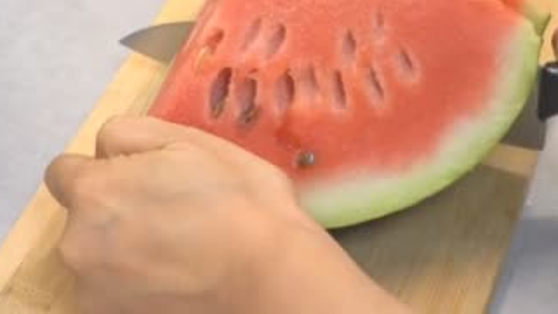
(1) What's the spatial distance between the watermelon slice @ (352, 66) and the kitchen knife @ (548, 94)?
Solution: Around 8.9cm
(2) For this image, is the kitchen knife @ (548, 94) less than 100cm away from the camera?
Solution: Yes
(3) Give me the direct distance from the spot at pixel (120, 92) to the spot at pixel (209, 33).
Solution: Around 7.2cm
